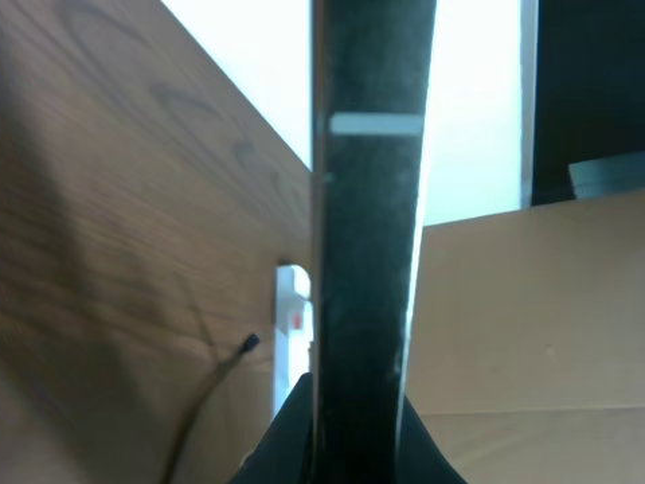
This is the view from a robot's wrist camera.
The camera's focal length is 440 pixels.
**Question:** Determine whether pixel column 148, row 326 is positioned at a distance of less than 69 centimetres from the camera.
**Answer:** Yes.

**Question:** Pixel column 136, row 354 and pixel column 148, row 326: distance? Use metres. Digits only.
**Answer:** 0.026

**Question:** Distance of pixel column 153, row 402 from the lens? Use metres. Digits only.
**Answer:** 0.376

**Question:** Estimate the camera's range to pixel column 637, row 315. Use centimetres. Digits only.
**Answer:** 78.0

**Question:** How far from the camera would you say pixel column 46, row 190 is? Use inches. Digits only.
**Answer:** 12.3

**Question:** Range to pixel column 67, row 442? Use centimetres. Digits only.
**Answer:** 30.0

